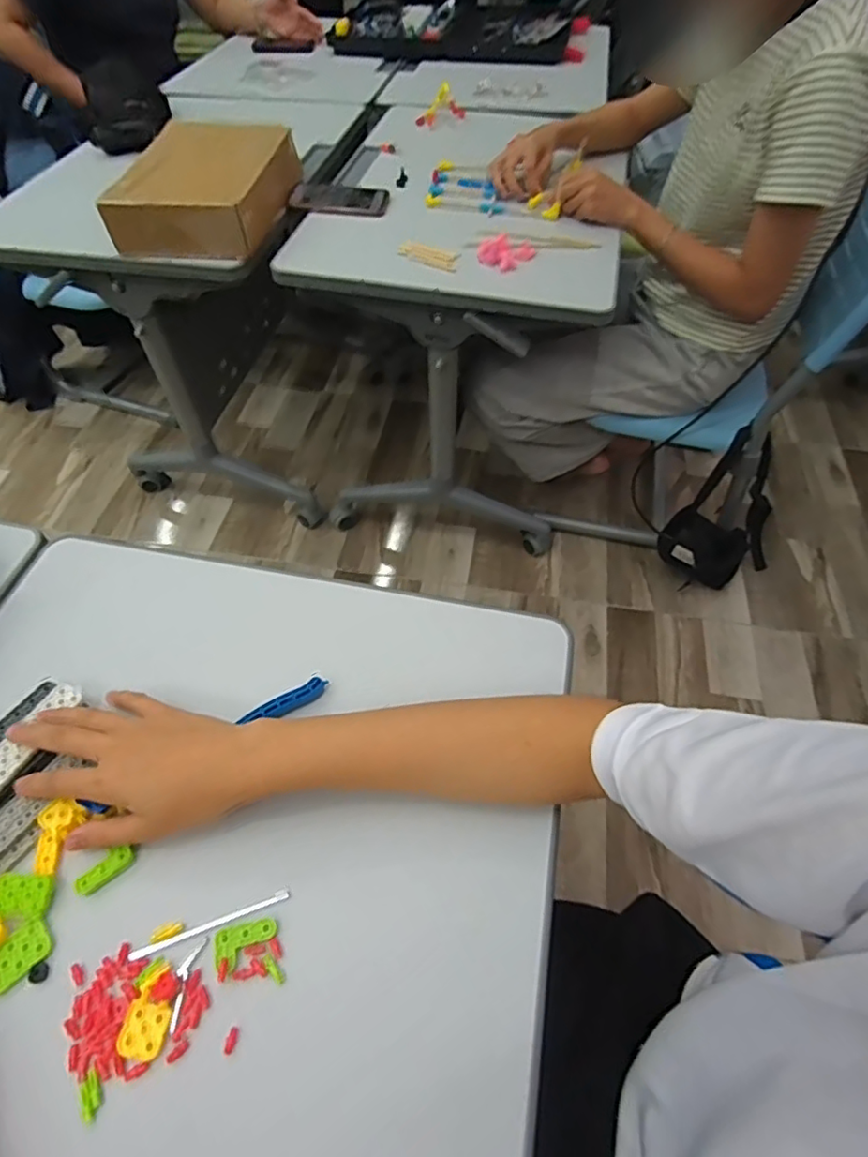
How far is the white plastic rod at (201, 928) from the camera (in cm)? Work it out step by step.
Edges: (129, 960), (291, 894)
Real size ≈ 10.9 cm
Size in pixels = √((291 − 129)² + (960 − 894)²) = 175 px
Focal length ≈ 580 px
Distance = focal length × real size ÷ size in pixels = 580 × 10.9 ÷ 175 = 36.1 cm
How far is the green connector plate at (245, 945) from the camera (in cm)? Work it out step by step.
Edges: (213, 958), (278, 939)
Real size ≈ 4.2 cm
Size in pixels = √((278 − 213)² + (958 − 939)²) = 68 px
Distance = focal length × real size ÷ size in pixels = 580 × 4.2 ÷ 68 = 35.8 cm
